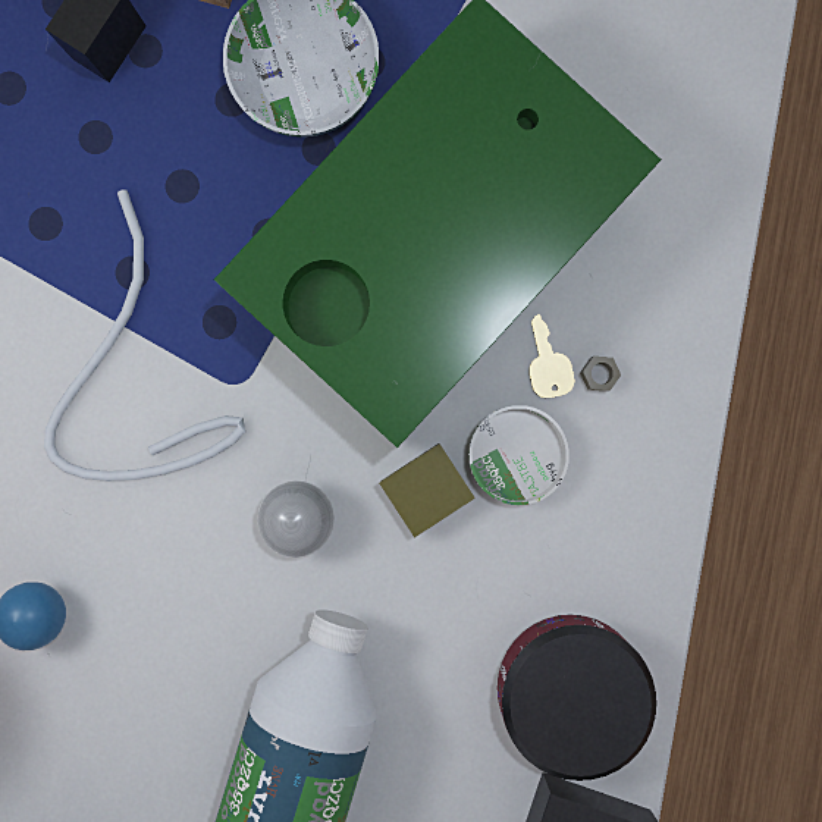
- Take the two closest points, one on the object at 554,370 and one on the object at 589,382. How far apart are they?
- 0.4 centimetres.
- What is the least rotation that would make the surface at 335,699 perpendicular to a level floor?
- 49°.
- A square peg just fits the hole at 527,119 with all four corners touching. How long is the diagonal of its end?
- 1.1 centimetres.
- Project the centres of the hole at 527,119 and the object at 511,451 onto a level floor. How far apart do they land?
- 17.2 centimetres.
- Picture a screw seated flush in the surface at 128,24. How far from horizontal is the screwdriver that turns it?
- 0°.
